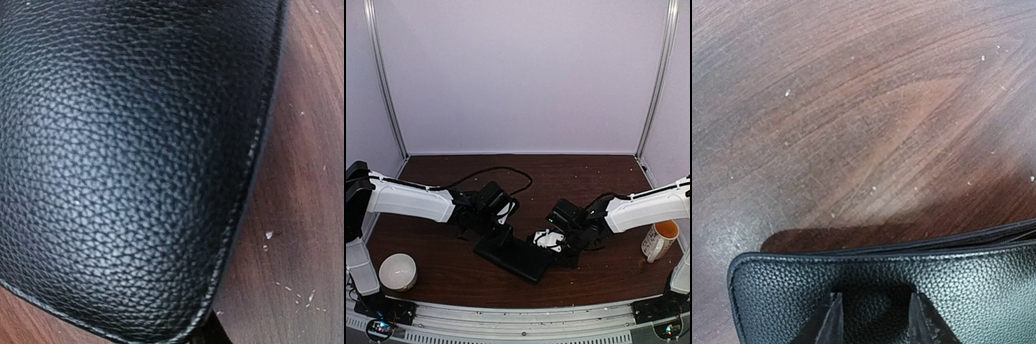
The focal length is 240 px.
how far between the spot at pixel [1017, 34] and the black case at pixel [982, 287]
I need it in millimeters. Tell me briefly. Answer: Looks like 190 millimetres.
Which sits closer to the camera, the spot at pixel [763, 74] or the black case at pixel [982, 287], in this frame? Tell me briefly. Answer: Looks like the black case at pixel [982, 287].
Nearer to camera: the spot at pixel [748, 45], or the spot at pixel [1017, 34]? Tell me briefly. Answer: Looks like the spot at pixel [748, 45].
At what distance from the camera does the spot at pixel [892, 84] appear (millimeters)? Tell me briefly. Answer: It's 132 millimetres away.
